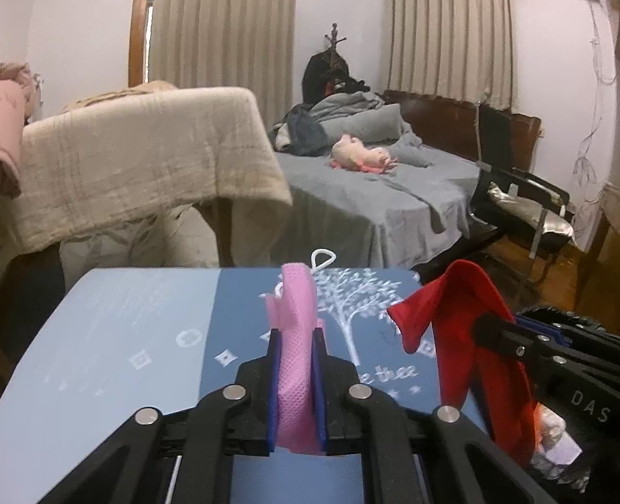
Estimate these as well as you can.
<question>What is the depth value of the spot at 339,129? Use cm. Digits only.</question>
<answer>161.2</answer>
<question>Estimate, in the real 3D scene, the distance from the spot at 274,90 to the spot at 103,209. Use cm. Digits only.</question>
<answer>256.6</answer>
<question>Report the depth value at the spot at 274,90. Use cm. Digits only.</question>
<answer>255.1</answer>
<question>How much deeper does the spot at 103,209 sit in the image than the spot at 420,456? Use cm. Digits only.</question>
<answer>43.7</answer>
